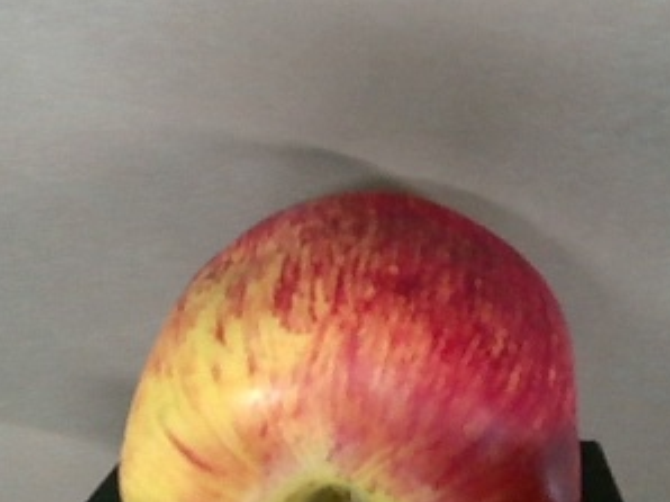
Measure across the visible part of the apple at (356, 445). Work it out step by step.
Physical span ~ 6.4 cm
Edges: (122, 445), (576, 445)
Span in the image = 576 - 122 = 454 px
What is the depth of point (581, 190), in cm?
17.0
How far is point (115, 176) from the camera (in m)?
0.165
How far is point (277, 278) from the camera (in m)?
0.120
